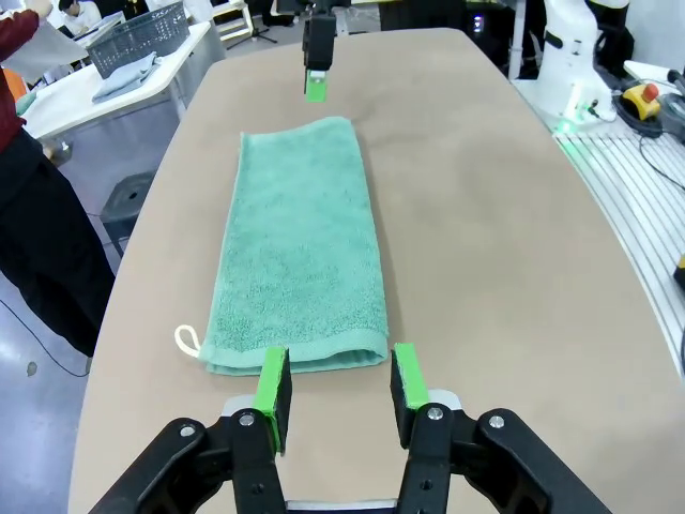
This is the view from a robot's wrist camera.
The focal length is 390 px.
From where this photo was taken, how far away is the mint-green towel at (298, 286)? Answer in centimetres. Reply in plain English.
In this image, the depth of the mint-green towel at (298, 286) is roughly 38.2 cm.

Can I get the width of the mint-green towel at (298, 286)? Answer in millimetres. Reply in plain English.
The mint-green towel at (298, 286) is approximately 170 mm in width.

